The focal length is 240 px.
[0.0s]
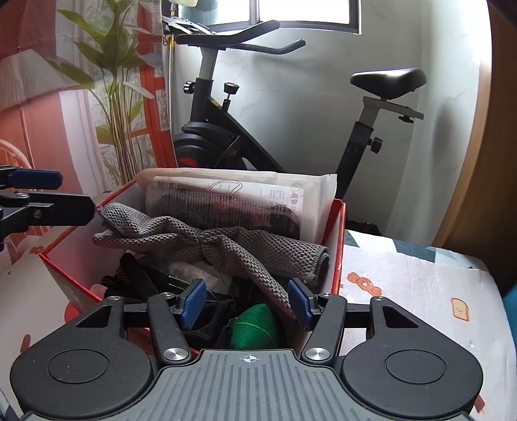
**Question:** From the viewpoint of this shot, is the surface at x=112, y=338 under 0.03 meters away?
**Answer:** No

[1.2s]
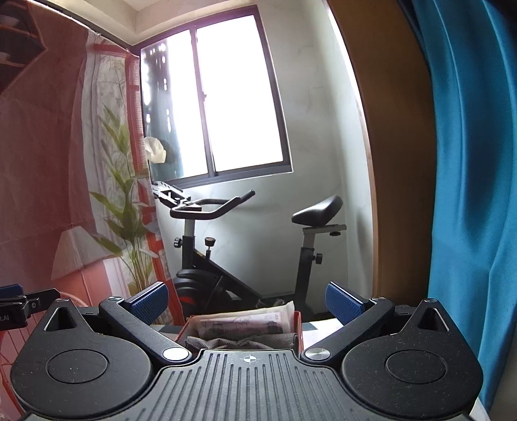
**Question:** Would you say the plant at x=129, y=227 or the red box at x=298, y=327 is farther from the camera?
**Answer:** My answer is the plant.

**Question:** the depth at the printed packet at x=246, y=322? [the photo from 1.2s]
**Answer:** Depth: 0.576 meters.

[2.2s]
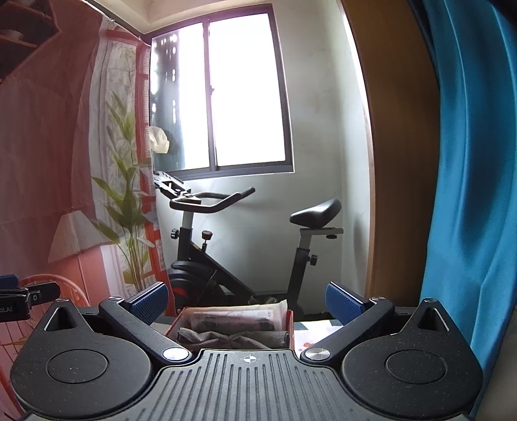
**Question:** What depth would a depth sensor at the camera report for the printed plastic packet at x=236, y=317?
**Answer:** About 0.587 meters.

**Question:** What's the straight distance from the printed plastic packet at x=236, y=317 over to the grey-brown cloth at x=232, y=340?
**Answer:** About 0.061 meters.

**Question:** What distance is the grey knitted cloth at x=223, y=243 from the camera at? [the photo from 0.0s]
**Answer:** Around 0.264 meters.

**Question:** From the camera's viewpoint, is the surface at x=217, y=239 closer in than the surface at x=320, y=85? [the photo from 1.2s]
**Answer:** No

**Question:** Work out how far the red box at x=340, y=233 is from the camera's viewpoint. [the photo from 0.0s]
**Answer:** About 0.232 meters from the camera.

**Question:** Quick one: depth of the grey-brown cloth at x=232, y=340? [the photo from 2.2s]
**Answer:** It's 0.548 meters away.

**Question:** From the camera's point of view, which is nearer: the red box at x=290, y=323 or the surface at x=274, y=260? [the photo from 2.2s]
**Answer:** The closer one is the red box at x=290, y=323.

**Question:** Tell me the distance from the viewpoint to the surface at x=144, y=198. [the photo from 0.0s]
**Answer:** The depth is 0.350 meters.

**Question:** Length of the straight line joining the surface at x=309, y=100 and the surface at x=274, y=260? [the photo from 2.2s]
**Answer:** It comes to 0.948 meters.

